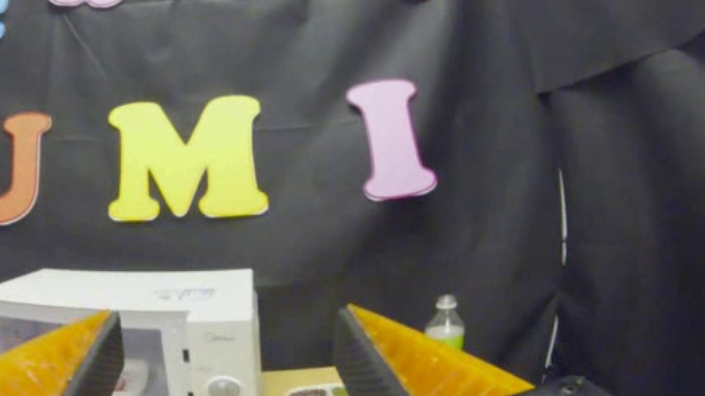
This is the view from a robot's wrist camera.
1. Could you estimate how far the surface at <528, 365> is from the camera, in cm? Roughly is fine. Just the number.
104
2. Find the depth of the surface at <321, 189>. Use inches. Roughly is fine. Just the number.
38
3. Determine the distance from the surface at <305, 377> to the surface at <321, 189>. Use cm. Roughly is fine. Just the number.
46
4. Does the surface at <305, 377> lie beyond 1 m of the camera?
no
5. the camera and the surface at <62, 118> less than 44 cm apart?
no
